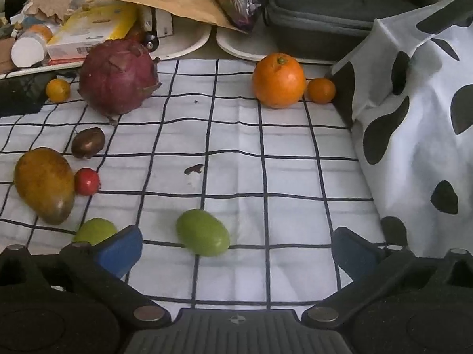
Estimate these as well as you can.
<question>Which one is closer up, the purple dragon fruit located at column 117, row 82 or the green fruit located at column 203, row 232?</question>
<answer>the green fruit</answer>
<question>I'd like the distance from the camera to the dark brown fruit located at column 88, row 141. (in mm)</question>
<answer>234 millimetres</answer>
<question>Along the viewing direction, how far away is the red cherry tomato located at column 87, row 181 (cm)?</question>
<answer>21.3 centimetres</answer>
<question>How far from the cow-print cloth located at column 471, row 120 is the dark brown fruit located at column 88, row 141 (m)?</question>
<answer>0.323 metres</answer>
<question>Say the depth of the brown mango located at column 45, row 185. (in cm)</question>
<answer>18.8 centimetres</answer>
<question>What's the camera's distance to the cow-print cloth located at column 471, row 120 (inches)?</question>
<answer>7.3 inches</answer>
